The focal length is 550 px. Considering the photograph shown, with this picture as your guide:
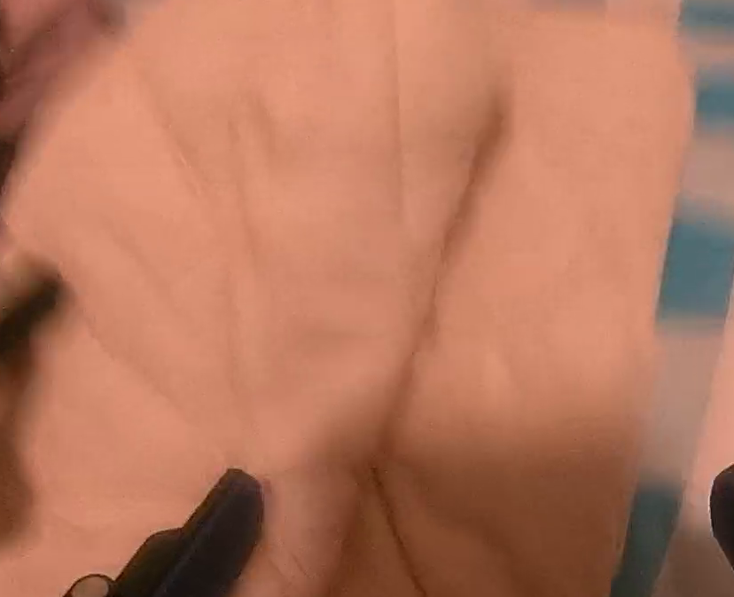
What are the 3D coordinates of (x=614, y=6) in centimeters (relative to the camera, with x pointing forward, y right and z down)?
(30.5, 15.4, -20.0)

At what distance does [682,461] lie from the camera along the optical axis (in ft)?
0.456

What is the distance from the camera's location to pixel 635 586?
12.5 centimetres

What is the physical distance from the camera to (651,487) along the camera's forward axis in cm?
13.9

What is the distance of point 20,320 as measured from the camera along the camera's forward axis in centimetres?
14.1

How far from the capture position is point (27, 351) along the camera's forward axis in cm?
14.0

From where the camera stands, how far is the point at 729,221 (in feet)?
0.585

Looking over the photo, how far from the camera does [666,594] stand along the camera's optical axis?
4.73 inches

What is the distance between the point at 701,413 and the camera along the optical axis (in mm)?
144

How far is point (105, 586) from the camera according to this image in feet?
0.246
